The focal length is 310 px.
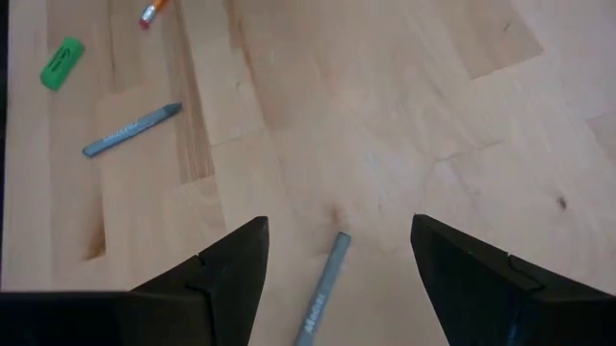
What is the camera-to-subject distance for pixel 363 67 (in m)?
0.222

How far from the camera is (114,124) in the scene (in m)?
0.253

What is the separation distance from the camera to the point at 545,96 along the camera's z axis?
192 millimetres

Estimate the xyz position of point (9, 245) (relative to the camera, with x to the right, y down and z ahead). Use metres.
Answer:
(-0.236, 0.056, 0.242)

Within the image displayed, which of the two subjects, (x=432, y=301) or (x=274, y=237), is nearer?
(x=432, y=301)

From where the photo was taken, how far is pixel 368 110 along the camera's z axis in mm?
213

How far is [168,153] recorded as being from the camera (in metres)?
0.235

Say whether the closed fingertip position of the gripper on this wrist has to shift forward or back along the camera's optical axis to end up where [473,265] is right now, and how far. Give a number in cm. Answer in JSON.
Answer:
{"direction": "back", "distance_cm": 3.7}

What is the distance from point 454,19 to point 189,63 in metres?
0.205

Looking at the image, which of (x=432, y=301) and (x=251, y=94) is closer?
(x=432, y=301)

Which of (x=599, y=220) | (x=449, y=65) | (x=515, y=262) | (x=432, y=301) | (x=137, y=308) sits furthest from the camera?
(x=449, y=65)

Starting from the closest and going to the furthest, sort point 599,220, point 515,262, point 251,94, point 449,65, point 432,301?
point 515,262
point 432,301
point 599,220
point 449,65
point 251,94

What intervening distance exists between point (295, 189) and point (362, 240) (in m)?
0.054

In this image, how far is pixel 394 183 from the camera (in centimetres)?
19.7

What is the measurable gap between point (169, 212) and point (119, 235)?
0.042 metres

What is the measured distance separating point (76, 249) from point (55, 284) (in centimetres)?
2.8

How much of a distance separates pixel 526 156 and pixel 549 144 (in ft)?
0.050

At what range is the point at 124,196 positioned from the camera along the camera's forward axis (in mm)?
233

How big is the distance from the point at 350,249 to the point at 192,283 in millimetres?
142

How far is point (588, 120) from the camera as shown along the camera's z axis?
18.4 cm

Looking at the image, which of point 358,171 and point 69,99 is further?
point 69,99

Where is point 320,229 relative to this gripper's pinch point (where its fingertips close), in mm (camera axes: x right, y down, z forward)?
(-3, 16, 89)

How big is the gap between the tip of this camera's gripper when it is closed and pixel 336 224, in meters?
0.089

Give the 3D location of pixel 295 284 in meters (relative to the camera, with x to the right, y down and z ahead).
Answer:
(-0.008, 0.068, 0.192)

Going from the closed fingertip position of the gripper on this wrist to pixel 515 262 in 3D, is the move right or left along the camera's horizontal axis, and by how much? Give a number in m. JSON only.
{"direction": "right", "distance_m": 0.036}

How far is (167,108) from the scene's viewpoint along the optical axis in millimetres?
240

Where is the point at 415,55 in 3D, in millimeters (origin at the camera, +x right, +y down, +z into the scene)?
(74, -84, 217)
